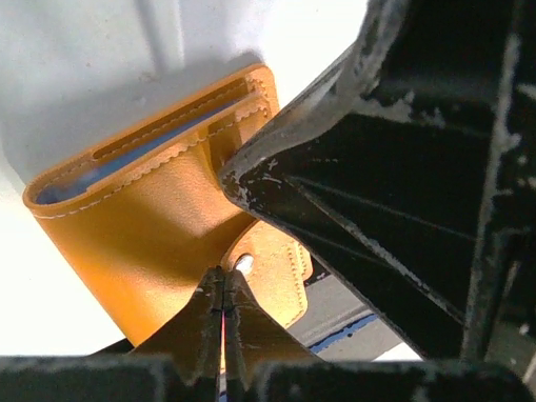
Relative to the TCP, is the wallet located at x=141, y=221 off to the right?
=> nope
